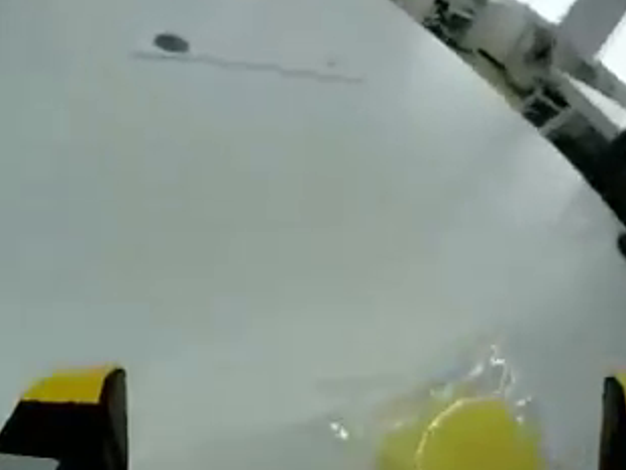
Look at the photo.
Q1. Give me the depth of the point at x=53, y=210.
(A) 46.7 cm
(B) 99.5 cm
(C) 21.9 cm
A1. (C) 21.9 cm

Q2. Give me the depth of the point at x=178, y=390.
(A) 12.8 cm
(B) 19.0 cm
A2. (B) 19.0 cm

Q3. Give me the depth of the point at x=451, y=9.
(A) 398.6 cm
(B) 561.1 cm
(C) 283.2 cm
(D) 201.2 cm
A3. (A) 398.6 cm

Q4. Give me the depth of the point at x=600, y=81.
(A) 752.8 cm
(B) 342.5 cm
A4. (B) 342.5 cm

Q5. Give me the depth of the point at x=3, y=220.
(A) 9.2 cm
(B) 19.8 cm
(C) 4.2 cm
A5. (B) 19.8 cm

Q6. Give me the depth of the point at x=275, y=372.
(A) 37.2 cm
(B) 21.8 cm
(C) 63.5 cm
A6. (B) 21.8 cm

